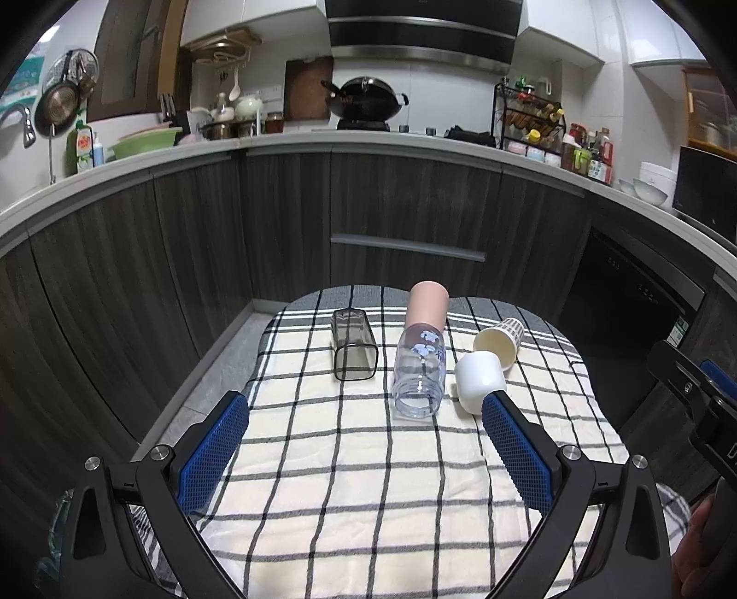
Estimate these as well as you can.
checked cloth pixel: (x=349, y=460)
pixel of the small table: (x=307, y=414)
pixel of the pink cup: (x=427, y=302)
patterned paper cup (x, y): (x=499, y=341)
